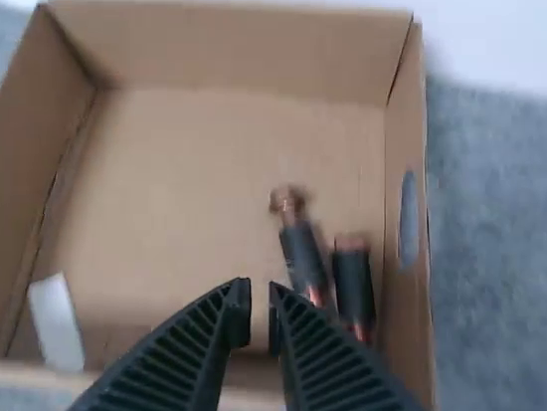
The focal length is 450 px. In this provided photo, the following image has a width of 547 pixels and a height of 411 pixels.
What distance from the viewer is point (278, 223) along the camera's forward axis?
0.246m

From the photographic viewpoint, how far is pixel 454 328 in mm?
222

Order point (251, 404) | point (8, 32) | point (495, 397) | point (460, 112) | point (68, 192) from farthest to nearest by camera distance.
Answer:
point (8, 32) > point (460, 112) > point (68, 192) > point (495, 397) > point (251, 404)

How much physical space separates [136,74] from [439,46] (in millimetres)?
181

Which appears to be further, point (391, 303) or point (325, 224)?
point (325, 224)

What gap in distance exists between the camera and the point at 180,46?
0.812 ft

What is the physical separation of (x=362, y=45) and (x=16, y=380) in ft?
0.707

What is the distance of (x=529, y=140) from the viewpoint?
0.871ft

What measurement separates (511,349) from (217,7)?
0.723 feet

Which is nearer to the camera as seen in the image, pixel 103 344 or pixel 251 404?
pixel 251 404

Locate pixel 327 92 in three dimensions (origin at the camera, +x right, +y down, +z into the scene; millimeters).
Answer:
(33, -68, 273)

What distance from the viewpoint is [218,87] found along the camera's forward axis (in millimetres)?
275

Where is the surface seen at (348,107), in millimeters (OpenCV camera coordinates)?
(46, -59, 275)

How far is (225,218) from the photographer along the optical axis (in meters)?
0.247

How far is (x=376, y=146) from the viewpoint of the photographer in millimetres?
264

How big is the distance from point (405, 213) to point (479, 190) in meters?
0.068

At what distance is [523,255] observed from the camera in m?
0.237

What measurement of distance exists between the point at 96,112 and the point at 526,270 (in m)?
0.254

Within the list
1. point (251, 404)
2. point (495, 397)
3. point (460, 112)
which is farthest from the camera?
point (460, 112)

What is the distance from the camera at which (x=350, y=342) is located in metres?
0.103

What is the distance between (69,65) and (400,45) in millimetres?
180

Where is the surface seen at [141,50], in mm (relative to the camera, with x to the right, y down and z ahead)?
(-73, -85, 250)
